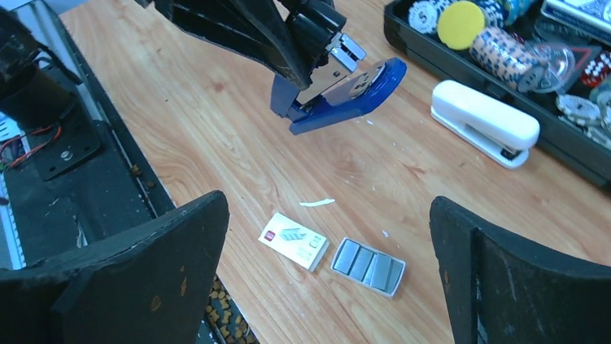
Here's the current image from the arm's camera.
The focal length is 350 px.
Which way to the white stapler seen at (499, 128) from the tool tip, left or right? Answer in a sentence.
Relative to the gripper, the white stapler seen at (499, 128) is on the right.

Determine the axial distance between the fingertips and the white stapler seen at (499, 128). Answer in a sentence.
The along-axis distance from the fingertips to the white stapler seen at (499, 128) works out to 0.133 meters.

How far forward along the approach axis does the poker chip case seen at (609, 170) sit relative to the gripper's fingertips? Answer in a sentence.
In the pointing direction, the distance still to close between the jaws and the poker chip case is 0.093 meters.

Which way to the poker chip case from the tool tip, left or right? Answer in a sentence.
Aligning the TCP with the poker chip case requires a shift to the right.

